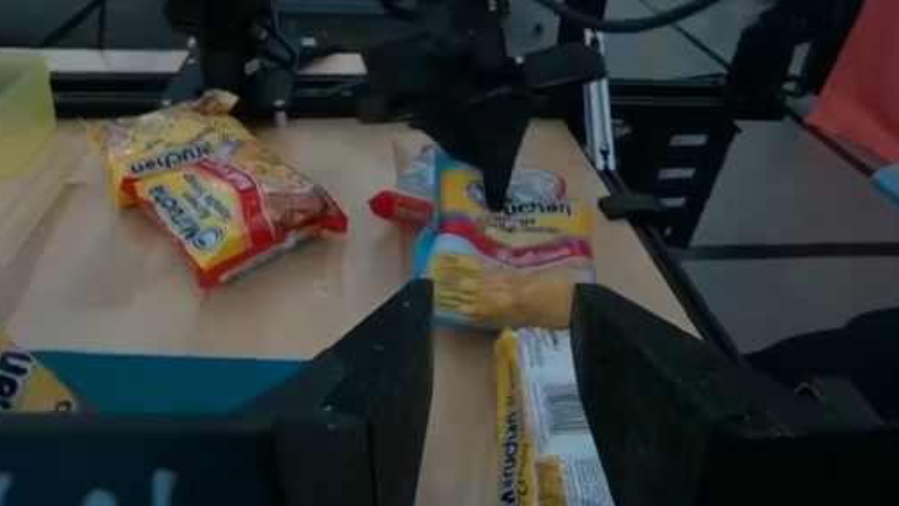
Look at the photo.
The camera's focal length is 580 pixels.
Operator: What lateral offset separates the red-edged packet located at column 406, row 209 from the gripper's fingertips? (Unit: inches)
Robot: 2.1 in left.
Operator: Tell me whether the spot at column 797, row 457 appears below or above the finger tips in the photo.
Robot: Below.
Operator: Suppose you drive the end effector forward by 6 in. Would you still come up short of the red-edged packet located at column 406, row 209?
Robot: Yep.
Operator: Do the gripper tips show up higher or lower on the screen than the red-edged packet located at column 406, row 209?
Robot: Lower.
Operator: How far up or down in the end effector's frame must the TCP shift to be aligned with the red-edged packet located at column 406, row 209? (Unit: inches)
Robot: 3.9 in down.
